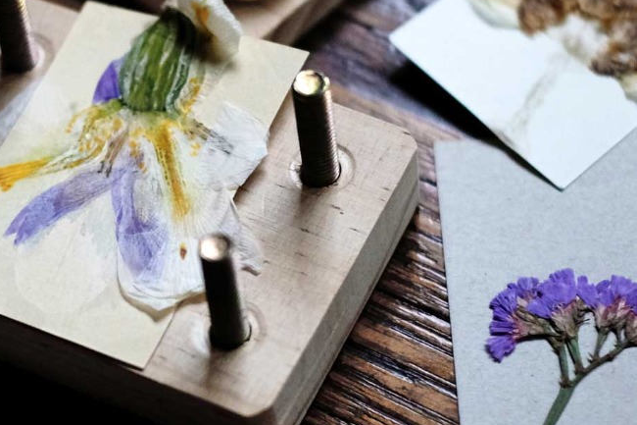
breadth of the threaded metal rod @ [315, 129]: 0.6 centimetres.
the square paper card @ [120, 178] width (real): 4.9 centimetres.
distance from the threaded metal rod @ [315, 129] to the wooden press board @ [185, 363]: 4.4 centimetres.
